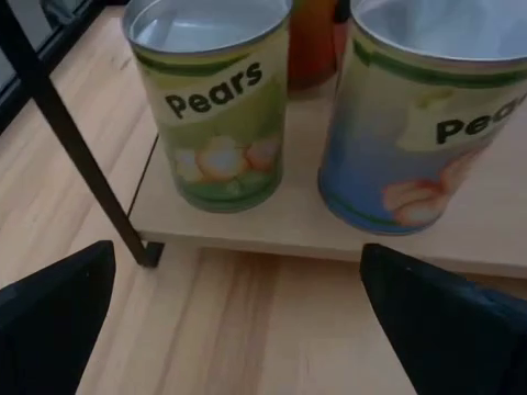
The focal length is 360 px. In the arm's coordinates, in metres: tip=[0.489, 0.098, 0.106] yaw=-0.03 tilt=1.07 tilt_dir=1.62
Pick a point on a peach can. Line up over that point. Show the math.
Peach can: pixel (443, 110)
Where the gripper would land: (259, 363)
Error right in the image: about 0.067 m
Error up in the image: about 0.040 m
Image right, in the arm's axes = (cos(yaw), sin(yaw)) = (cos(-0.03), sin(-0.03)) = (1.000, -0.030)
Image up, in the arm's axes = (-sin(yaw), cos(yaw)) = (0.030, 1.000)
Move = error right * image right + error up * image up = 0.067 * (1.000, -0.030) + 0.040 * (0.030, 1.000) = (0.068, 0.038) m
Target = tip + move = (0.489, 0.098) + (0.068, 0.038) = (0.557, 0.136) m
Length of the move = sqrt(0.068^2 + 0.038^2) = 0.078 m
Lined up before the move (within 0.02 m)? 0.078 >= 0.02, so no
